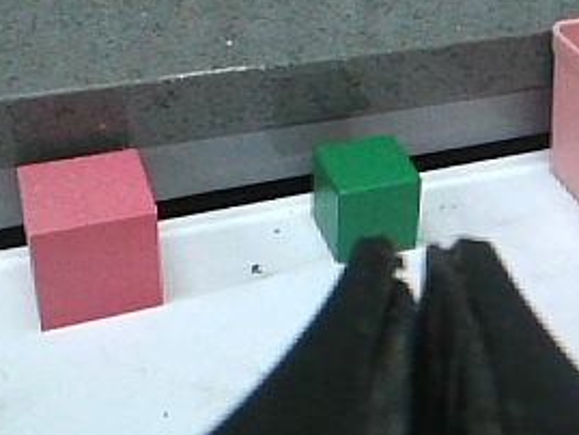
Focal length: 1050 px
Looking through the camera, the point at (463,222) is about 624 millimetres away.
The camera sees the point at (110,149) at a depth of 596 millimetres.
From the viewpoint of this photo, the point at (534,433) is 77 millimetres away.
